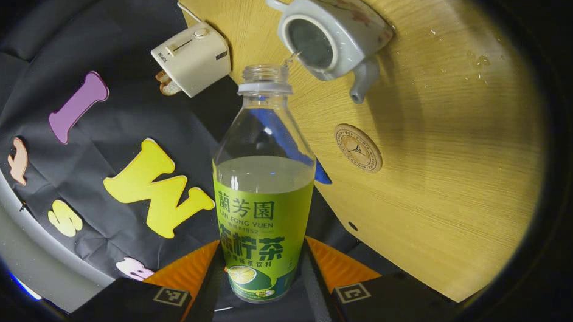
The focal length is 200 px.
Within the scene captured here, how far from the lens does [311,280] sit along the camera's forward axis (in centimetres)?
9.4

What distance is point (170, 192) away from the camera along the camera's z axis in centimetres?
56.8

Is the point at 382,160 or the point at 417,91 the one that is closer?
the point at 417,91

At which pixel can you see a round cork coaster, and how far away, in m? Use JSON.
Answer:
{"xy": [358, 147], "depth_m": 0.306}

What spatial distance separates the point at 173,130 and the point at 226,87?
233 mm

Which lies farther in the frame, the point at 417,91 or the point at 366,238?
the point at 366,238

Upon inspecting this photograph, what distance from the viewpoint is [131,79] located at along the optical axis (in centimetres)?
44.8

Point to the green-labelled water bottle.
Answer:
[264,206]

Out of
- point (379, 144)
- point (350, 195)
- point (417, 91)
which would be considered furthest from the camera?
point (350, 195)

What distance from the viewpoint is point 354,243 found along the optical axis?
0.859 metres

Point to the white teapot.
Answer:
[335, 36]

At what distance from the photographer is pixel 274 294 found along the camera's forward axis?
0.115m

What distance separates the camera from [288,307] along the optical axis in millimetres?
726

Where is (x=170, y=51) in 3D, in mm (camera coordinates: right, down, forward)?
(-227, -259, 286)

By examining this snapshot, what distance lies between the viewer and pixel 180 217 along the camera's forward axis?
595mm

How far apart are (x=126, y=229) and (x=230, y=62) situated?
0.807 meters

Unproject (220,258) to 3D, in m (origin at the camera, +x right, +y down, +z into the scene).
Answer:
(-0.044, 0.079, 0.116)

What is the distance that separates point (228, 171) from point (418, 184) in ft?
0.850

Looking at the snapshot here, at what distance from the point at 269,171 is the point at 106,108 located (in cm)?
72.9

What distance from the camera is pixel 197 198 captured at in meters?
0.601
